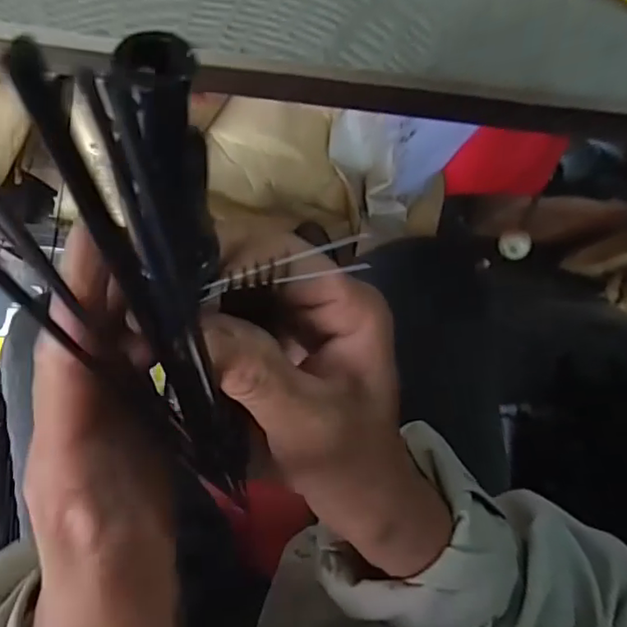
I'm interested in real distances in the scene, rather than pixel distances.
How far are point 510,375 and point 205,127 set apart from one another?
725 millimetres

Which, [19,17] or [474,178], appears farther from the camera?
[474,178]

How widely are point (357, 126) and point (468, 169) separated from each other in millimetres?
366

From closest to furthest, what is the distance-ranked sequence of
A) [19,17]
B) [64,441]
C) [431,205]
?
[64,441]
[19,17]
[431,205]

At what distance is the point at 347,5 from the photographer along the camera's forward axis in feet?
1.055

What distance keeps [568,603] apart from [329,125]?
92.7 centimetres

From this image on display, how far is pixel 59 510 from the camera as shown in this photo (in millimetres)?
165

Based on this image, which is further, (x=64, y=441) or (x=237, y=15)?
(x=237, y=15)

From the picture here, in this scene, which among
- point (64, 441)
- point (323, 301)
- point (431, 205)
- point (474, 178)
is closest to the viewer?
point (64, 441)

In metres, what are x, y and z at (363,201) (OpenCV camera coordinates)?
(0.089, -0.207, 1.077)

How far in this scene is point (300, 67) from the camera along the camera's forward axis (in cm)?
31.5

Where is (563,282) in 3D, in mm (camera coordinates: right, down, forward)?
(429, -57, 1072)

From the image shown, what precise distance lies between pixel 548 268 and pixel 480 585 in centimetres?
92.8

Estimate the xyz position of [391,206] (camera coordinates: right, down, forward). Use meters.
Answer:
(0.135, -0.192, 1.049)

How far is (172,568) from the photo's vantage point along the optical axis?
0.221m

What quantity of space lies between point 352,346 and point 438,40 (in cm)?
22.6

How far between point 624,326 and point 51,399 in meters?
1.044

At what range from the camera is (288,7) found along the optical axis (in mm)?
317

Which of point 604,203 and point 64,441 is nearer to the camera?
point 64,441

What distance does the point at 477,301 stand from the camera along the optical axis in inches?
45.47

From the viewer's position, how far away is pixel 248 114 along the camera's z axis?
1009 millimetres

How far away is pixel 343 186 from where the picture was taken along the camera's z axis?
107.6 cm

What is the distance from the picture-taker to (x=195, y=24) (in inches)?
12.04
